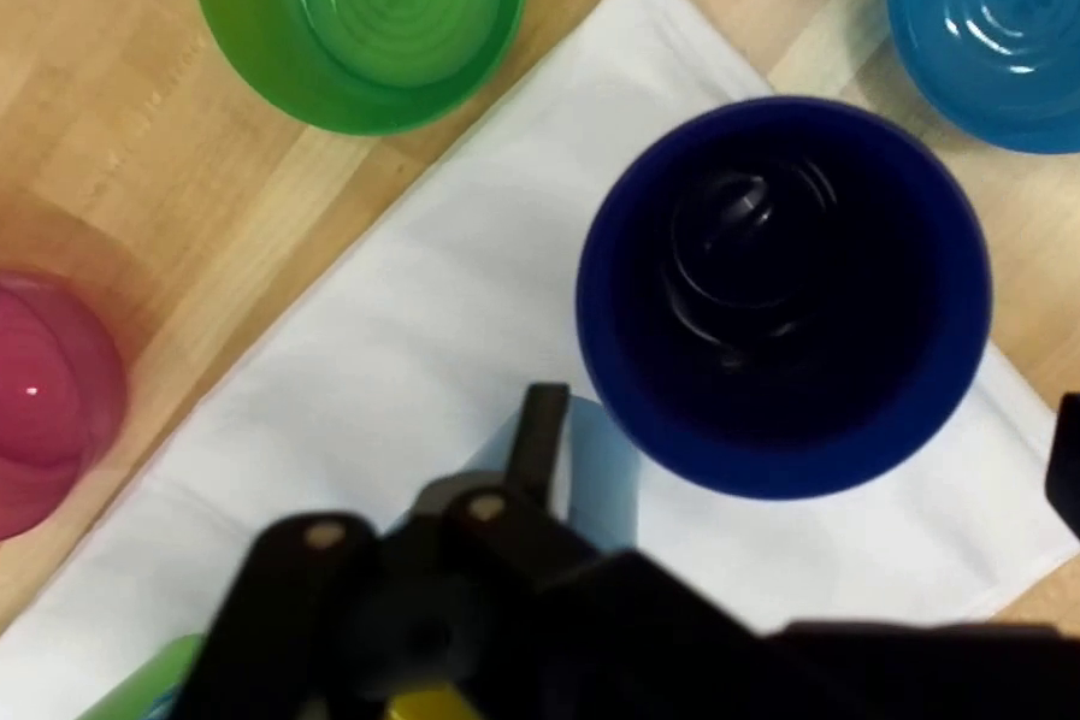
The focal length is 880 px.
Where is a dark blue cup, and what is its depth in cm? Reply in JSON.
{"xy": [779, 183], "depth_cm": 32.9}
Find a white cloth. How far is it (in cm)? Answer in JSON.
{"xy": [367, 396], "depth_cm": 38.7}
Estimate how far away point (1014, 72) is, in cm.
34.3
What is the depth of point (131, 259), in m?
0.386
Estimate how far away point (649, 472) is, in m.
0.392
